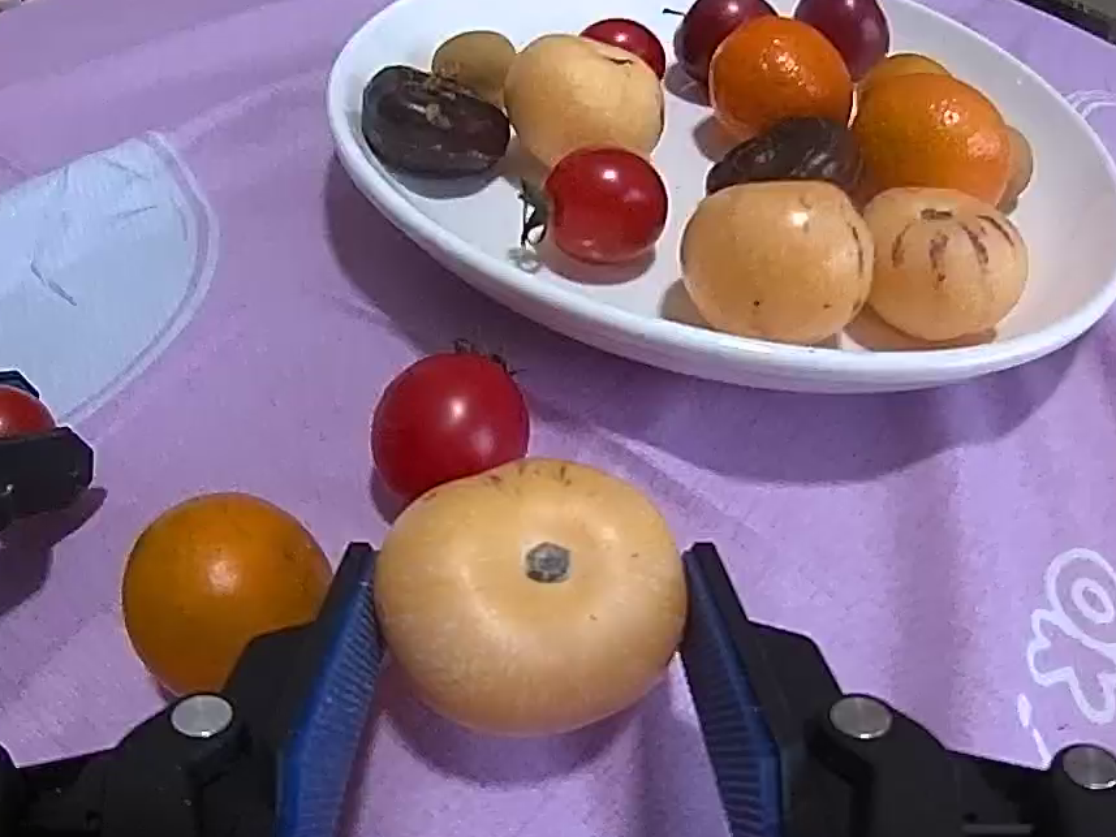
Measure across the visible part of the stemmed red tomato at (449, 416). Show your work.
Actual span ~ 3.1 cm
Opposite edges: (370, 448), (519, 389)
Apparent span = sqrt((519 - 370)**2 + (448 - 389)**2) = 160 px
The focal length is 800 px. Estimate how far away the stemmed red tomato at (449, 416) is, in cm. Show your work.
Distance = focal length * actual span / apparent span = 800 * 3.1 / 160 = 15.5 cm
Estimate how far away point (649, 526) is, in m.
0.112
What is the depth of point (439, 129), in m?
0.206
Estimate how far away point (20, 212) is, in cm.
22.1
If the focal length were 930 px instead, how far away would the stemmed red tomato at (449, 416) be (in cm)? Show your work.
Distance = focal length * actual span / apparent span = 930 * 3.1 / 160 = 18.0 cm
